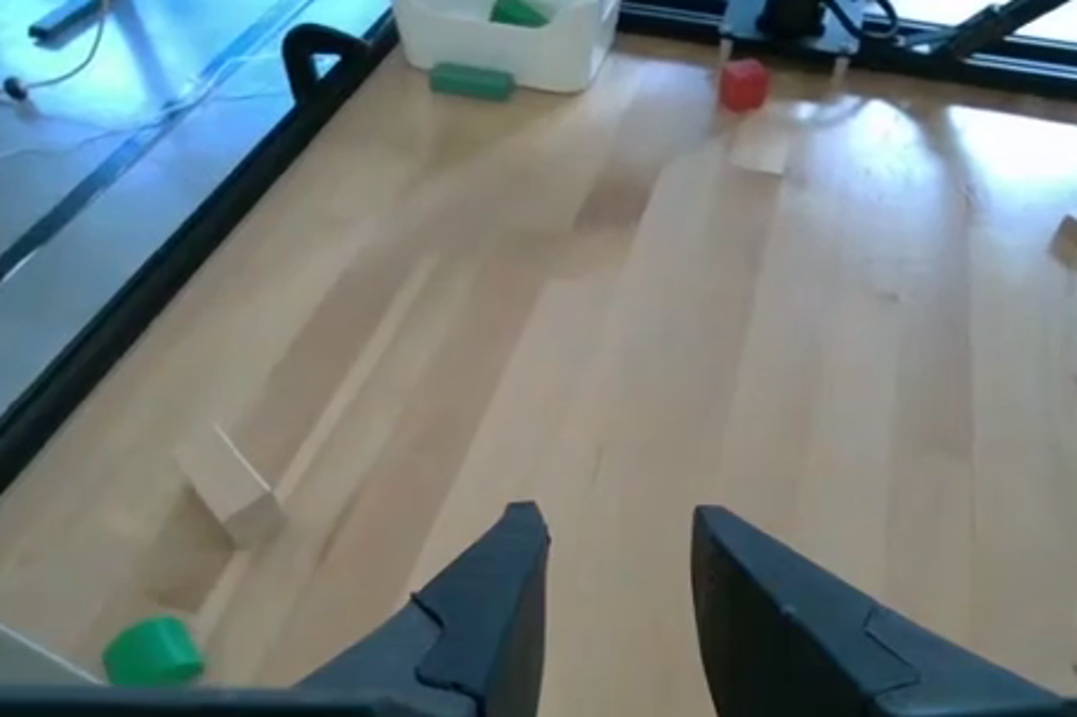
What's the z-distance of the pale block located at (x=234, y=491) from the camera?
The depth is 394 millimetres.

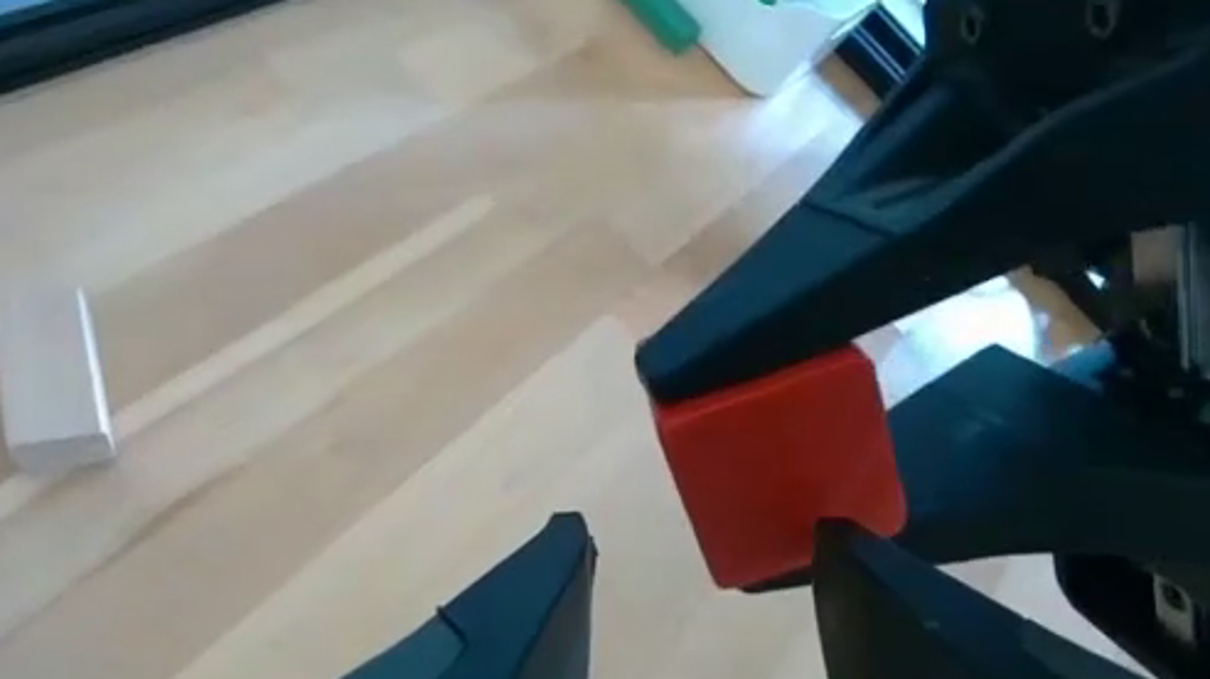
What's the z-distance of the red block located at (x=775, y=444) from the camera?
The depth is 110 millimetres.

